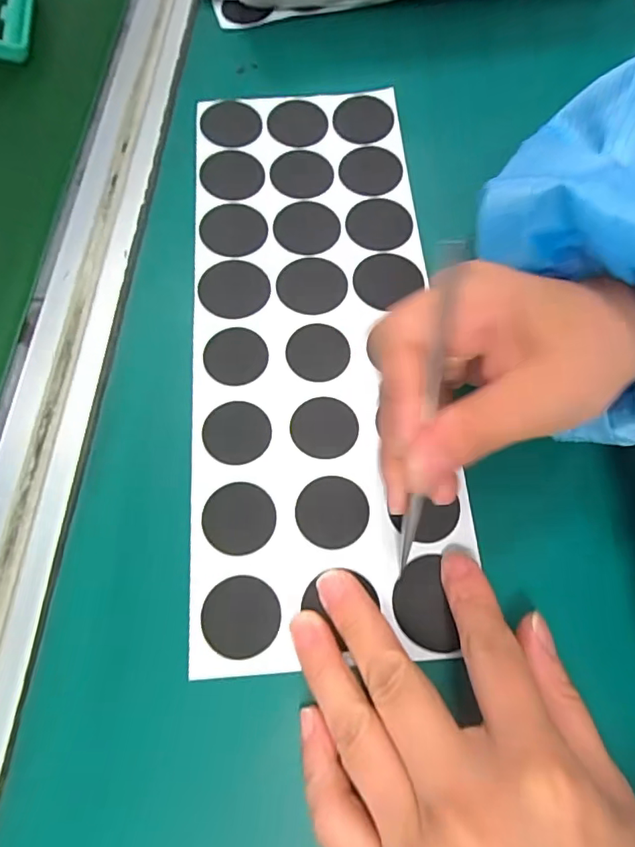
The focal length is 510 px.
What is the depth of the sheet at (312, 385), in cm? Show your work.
Edge pixels: (305, 97), (297, 673)
Actual span ≈ 27.4 cm
Apparent span = √((305 - 297)² + (673 - 97)²) = 576 px
Depth = focal length × actual span / apparent span = 510 × 27.4 / 576 = 24.3 cm
